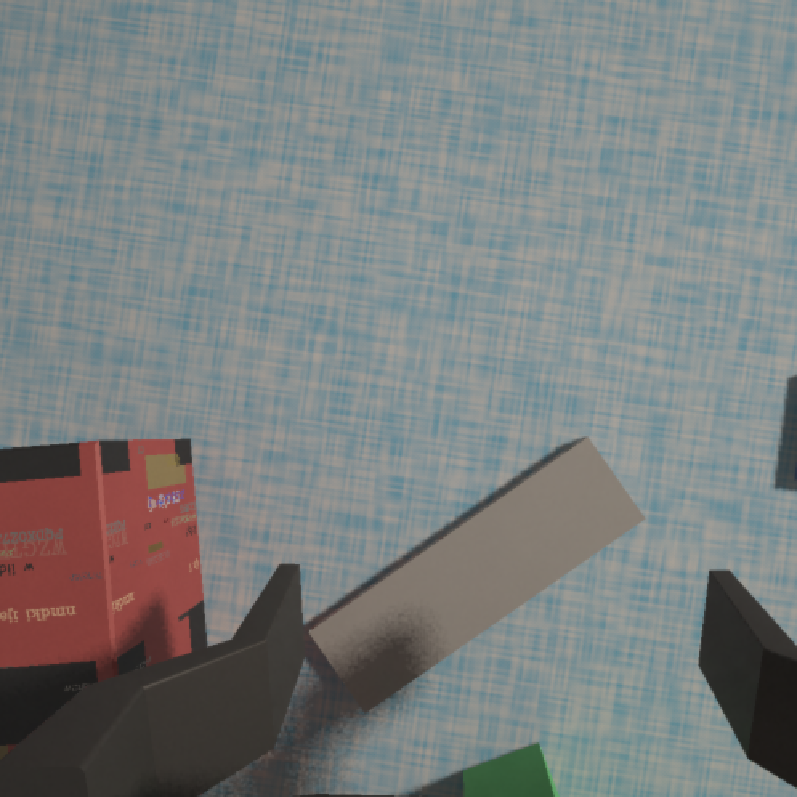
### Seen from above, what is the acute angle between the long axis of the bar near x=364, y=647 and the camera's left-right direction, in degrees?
35°

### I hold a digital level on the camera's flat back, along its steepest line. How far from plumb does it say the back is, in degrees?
85°

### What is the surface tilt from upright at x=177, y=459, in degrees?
0°

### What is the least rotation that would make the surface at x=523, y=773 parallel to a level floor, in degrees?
90°

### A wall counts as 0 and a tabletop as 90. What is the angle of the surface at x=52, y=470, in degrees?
90°

